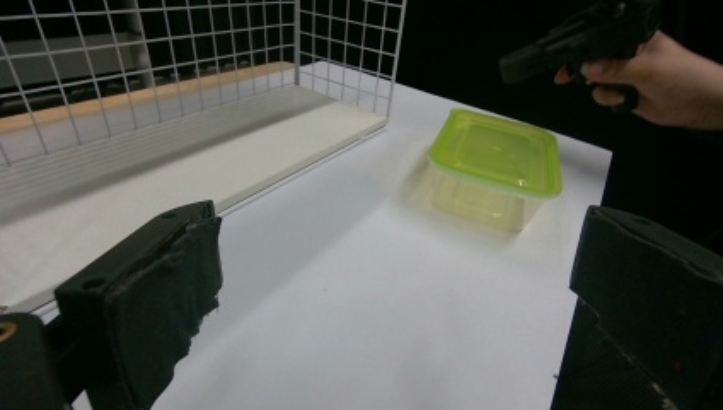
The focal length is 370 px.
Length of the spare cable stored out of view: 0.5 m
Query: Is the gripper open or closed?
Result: Open
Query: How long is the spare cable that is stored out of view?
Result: 0.5 m
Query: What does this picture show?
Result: A robot gripper's view of a white table with a clear, green-lidded plastic container on it, a white wire rack to the left, and a hand holding a black device at the upper right.
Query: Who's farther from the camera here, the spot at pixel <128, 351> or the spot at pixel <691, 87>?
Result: spot at pixel <691, 87>
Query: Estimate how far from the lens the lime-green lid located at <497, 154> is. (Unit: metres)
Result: 0.337
